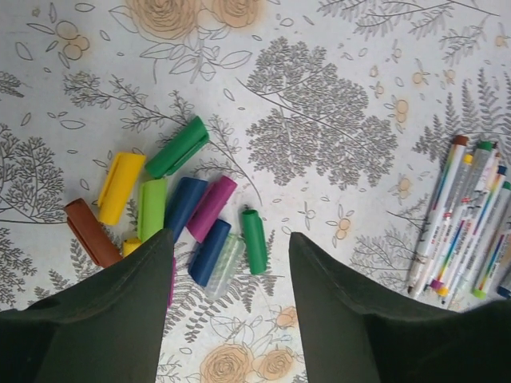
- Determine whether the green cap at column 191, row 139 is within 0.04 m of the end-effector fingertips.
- No.
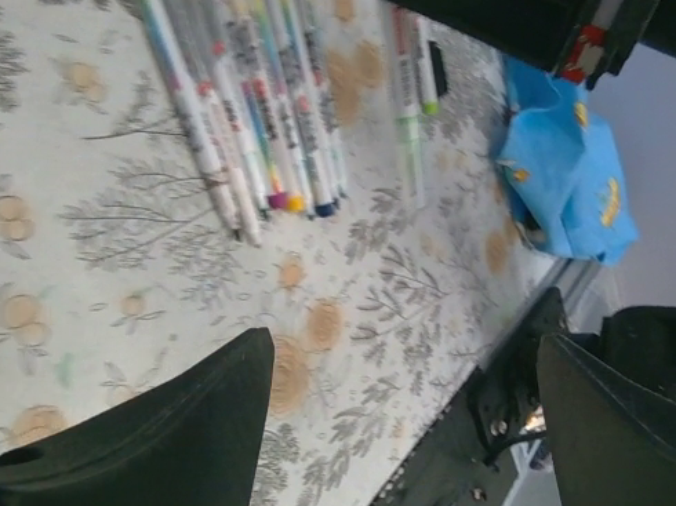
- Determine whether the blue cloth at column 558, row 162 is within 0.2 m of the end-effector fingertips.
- No.
